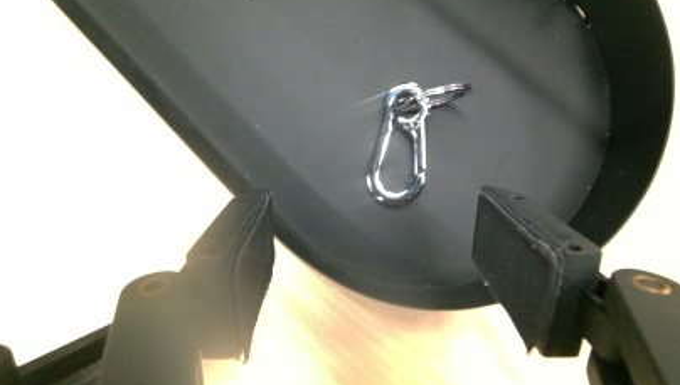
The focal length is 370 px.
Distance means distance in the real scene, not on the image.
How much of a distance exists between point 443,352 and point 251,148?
0.115m

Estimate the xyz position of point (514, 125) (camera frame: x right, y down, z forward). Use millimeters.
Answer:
(72, -28, 149)

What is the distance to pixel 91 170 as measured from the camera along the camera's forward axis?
0.161 metres

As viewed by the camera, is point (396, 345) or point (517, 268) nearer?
point (517, 268)

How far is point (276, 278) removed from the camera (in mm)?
152

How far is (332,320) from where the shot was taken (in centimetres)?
15.0

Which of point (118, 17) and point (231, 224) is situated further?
point (118, 17)

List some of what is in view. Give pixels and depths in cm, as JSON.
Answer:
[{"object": "black oval tray", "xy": [239, 58], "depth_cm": 15.9}, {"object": "silver carabiner clip", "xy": [398, 148], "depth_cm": 15.2}]

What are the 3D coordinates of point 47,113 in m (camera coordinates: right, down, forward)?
(-0.131, -0.036, 0.164)

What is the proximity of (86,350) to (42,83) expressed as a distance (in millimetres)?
160

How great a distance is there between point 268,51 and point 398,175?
0.077 meters

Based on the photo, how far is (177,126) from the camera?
159mm

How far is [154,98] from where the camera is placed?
0.527 ft

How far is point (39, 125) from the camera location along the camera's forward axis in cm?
16.4

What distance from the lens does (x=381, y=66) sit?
0.154m

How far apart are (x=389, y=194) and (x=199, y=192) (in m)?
0.081

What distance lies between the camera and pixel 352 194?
15.2cm
